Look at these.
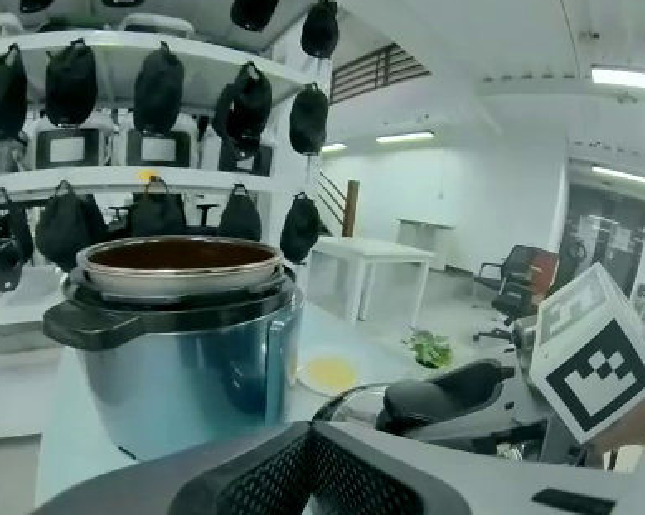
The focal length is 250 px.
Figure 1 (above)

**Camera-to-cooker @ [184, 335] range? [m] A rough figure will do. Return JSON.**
{"value_m": 0.16}

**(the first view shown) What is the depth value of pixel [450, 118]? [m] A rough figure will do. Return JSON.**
{"value_m": 3.88}

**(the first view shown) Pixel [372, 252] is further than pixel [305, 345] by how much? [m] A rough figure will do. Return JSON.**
{"value_m": 0.92}

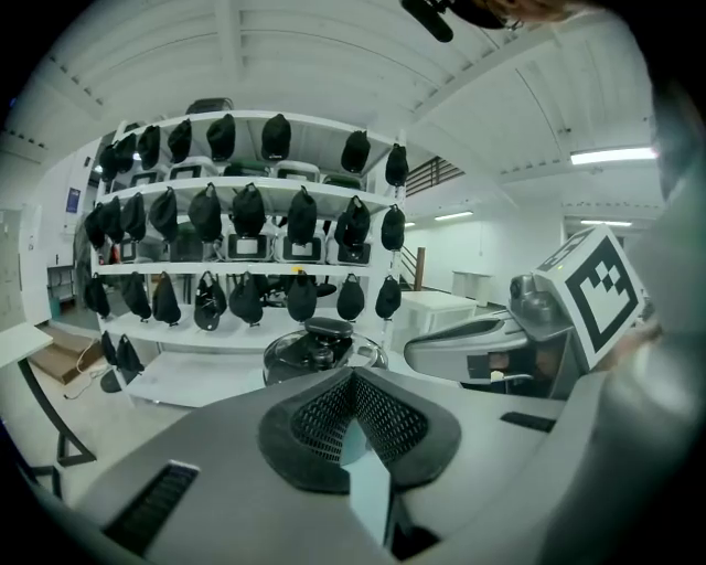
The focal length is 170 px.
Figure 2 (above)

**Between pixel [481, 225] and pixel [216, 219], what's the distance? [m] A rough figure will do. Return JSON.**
{"value_m": 4.91}

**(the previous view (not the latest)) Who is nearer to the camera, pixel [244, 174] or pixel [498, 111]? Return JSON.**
{"value": "pixel [244, 174]"}

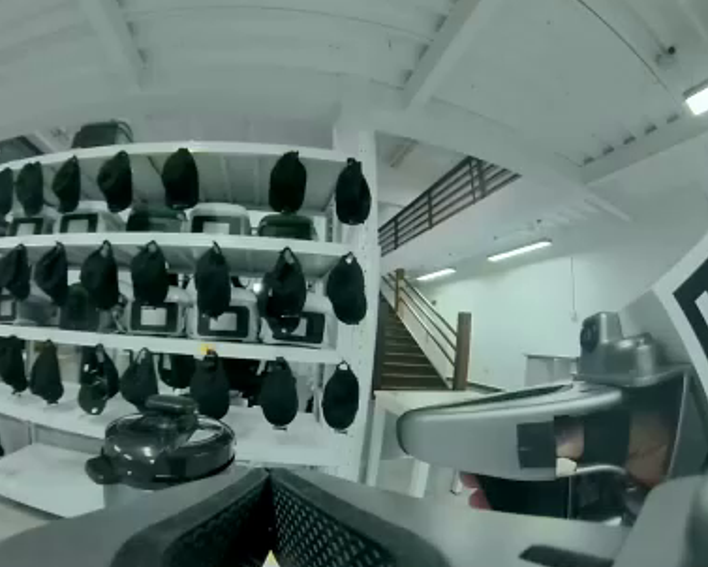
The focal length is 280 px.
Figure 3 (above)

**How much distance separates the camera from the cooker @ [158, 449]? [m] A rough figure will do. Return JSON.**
{"value_m": 0.29}

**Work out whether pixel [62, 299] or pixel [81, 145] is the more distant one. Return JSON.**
{"value": "pixel [81, 145]"}

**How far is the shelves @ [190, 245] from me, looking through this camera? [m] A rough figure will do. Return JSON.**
{"value_m": 0.96}

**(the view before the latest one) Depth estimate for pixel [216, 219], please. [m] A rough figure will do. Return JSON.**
{"value_m": 0.61}

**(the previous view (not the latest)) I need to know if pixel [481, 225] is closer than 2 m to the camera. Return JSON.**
{"value": false}

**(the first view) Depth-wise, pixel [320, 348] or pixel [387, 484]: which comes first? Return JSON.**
{"value": "pixel [387, 484]"}

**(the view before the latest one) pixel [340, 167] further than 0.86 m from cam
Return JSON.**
{"value": true}

